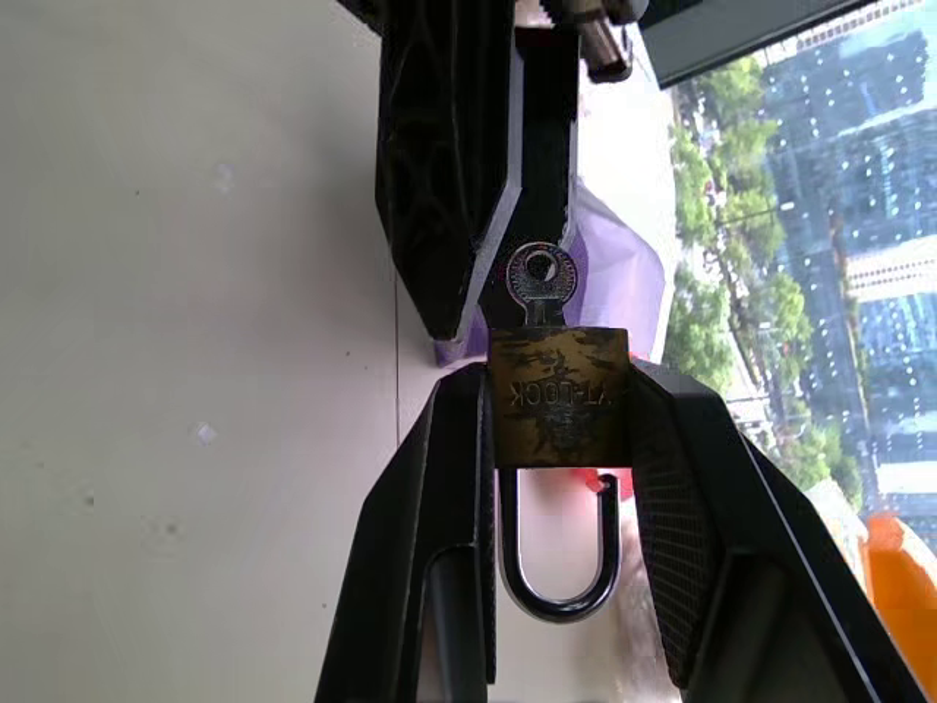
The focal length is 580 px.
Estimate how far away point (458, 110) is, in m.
0.087
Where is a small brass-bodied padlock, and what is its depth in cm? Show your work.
Pixel: (558, 377)
Endpoints: (559, 327), (559, 466)
Size in pixels = 466 - 327 = 139 px
True size ≈ 2.3 cm
Depth = focal length * true size / size in pixels = 580 * 2.3 / 139 = 9.6 cm
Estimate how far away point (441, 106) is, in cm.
8.8
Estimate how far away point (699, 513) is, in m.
0.062
